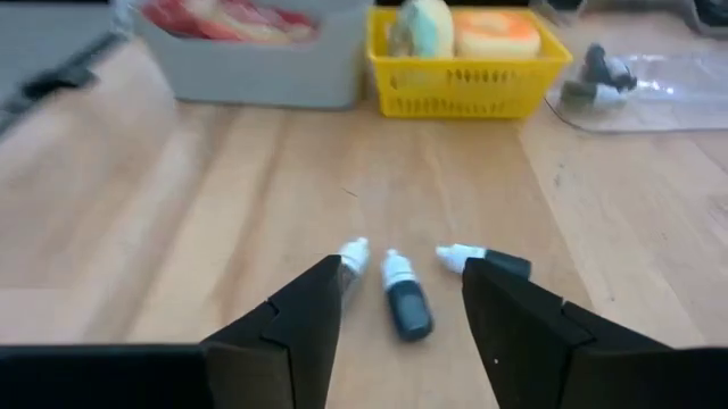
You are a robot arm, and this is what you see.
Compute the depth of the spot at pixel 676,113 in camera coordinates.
Around 320mm.
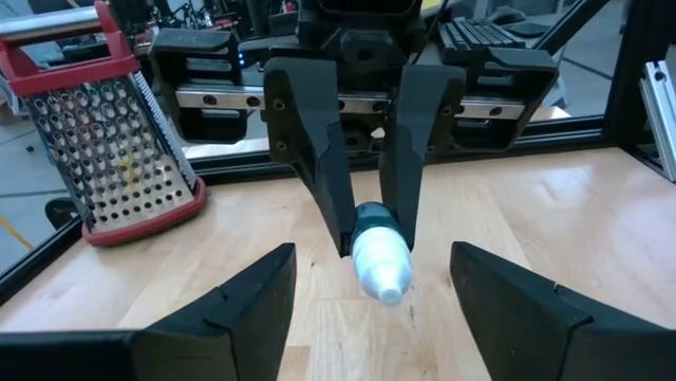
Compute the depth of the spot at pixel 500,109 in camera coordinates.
Around 169mm.
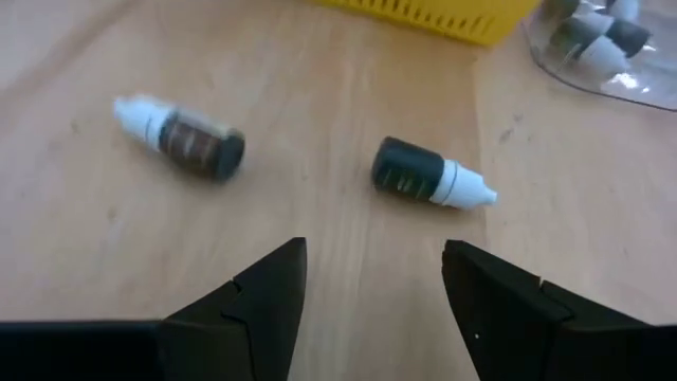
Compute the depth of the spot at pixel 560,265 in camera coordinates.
Around 133mm.
